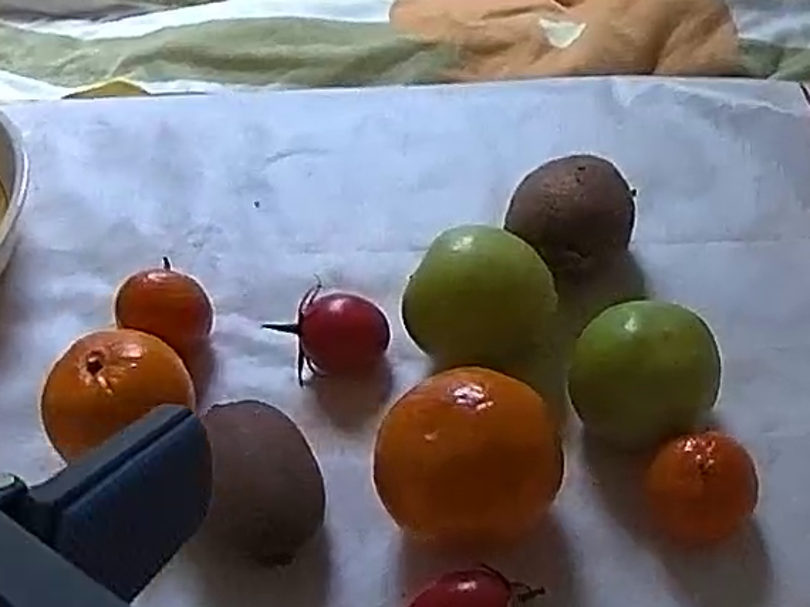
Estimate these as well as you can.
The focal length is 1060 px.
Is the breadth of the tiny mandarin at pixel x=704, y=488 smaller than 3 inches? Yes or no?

yes

